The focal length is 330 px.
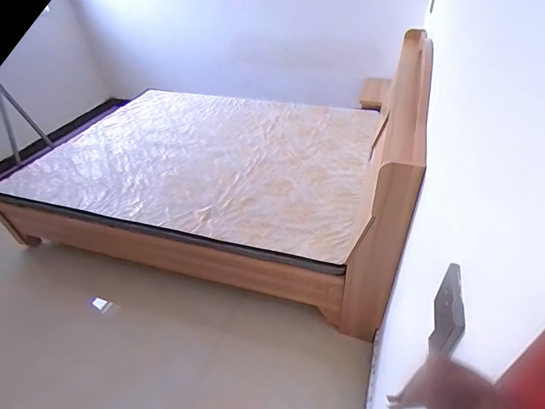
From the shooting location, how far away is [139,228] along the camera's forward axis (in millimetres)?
1596

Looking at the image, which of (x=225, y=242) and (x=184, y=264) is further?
(x=184, y=264)

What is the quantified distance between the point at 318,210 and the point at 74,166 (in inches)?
58.52

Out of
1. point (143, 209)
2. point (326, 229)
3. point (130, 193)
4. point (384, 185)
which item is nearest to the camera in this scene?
point (384, 185)

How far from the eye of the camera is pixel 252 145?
2047mm

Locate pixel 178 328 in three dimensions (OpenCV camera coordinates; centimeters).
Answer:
(-52.2, 69.6, 187.1)

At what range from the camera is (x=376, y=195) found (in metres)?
0.950

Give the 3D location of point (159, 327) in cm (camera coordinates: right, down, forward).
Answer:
(-63.5, 69.8, 189.8)

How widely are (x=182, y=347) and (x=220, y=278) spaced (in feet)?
1.654

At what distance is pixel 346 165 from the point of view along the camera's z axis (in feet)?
5.910

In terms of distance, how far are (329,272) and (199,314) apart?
881mm

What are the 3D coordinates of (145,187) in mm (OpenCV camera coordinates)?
(-676, -90, 1804)

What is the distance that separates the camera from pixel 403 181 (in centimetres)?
88.9

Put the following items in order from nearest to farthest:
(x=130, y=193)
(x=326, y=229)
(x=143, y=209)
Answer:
(x=326, y=229), (x=143, y=209), (x=130, y=193)

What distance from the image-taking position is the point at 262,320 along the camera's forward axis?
1711mm

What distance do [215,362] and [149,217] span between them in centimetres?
85.0

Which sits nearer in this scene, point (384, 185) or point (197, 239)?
point (384, 185)

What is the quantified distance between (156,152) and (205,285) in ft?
2.865

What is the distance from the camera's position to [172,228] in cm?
156.5

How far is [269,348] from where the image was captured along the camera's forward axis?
1711mm

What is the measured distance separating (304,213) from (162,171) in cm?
89.6

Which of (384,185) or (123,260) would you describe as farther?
(123,260)

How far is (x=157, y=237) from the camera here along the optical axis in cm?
162.1
